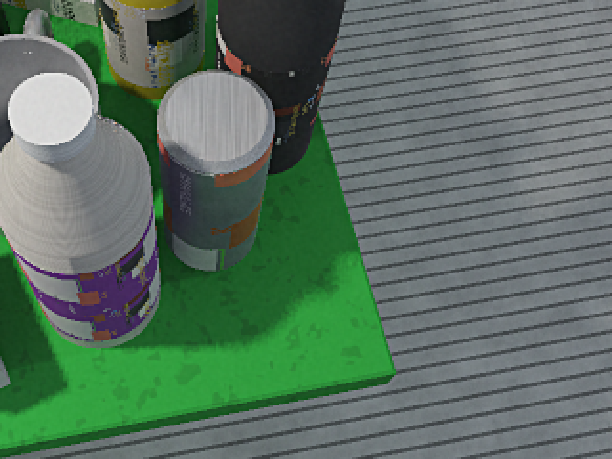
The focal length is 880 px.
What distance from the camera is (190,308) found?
1.609 ft

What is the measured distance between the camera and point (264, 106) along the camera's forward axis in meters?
0.39

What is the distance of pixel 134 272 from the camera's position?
1.305 ft

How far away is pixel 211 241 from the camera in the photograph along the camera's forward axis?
45.4 cm
